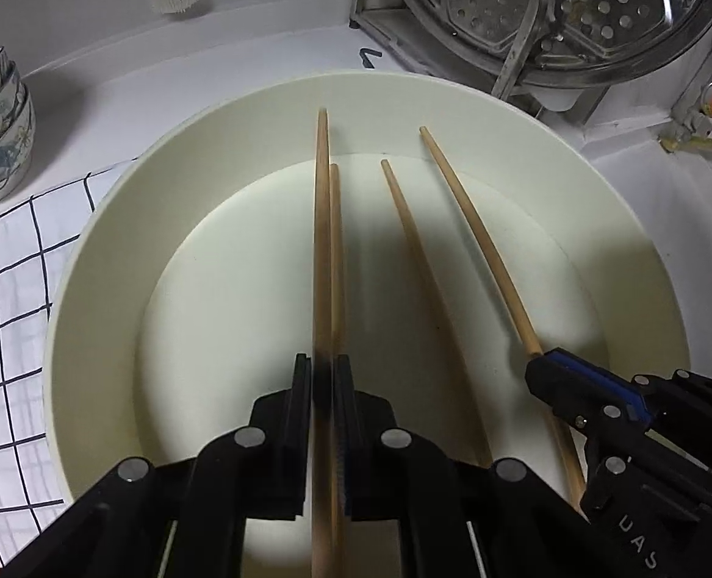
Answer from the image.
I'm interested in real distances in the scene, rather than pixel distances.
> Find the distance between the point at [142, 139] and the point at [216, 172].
Roughly 0.129 meters.
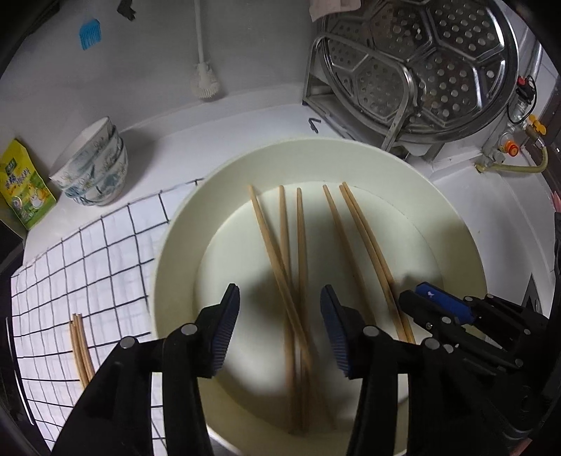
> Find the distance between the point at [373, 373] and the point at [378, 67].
Roughly 0.321 meters.
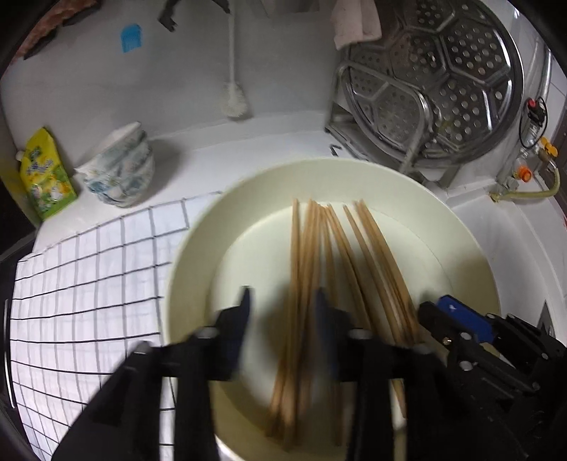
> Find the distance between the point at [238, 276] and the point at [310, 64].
Roughly 0.378 meters.
